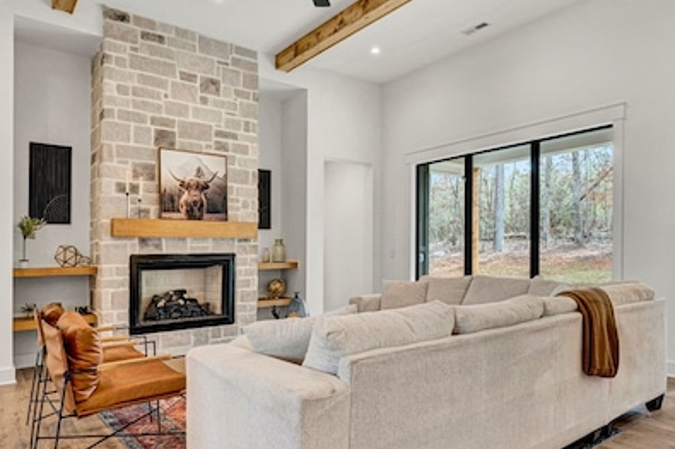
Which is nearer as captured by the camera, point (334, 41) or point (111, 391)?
point (111, 391)

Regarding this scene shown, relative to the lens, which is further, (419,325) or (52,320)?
(52,320)

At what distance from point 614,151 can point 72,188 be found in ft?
17.8

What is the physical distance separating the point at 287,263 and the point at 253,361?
4.45m

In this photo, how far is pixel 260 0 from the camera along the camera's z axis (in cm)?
485

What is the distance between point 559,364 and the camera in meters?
2.37

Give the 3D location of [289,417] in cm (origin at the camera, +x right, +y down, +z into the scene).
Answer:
(-14, 59, 146)

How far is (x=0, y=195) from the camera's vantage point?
430 cm

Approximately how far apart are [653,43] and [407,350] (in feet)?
13.7

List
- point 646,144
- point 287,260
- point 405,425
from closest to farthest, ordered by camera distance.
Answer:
1. point 405,425
2. point 646,144
3. point 287,260

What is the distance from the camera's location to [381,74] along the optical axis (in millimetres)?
6843

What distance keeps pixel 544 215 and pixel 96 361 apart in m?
4.51

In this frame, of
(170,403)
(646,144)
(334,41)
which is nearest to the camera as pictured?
(170,403)

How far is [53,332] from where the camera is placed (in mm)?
2383

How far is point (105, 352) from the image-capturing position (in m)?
3.27

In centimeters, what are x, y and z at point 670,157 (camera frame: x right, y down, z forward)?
(290, -57, 413)

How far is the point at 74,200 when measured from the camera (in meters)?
5.26

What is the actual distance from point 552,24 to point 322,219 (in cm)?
344

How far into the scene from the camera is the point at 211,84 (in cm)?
563

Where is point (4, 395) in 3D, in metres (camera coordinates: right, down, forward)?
(-2.61, 1.36, 3.90)

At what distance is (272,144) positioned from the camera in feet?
22.4

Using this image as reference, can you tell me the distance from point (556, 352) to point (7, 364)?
4.35m

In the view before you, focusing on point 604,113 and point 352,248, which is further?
point 352,248
